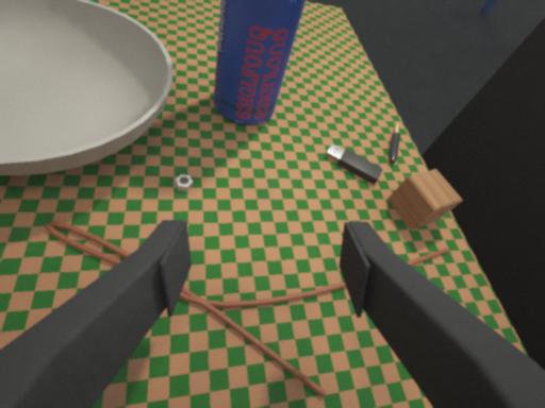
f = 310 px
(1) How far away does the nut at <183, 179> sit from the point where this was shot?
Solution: Roughly 214 millimeters from the viewpoint.
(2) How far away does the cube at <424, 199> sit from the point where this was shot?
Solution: Roughly 217 millimeters from the viewpoint.
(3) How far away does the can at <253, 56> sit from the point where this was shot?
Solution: Roughly 207 millimeters from the viewpoint.
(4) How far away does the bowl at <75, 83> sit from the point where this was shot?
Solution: Roughly 239 millimeters from the viewpoint.
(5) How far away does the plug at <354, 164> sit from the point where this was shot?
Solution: Roughly 253 millimeters from the viewpoint.
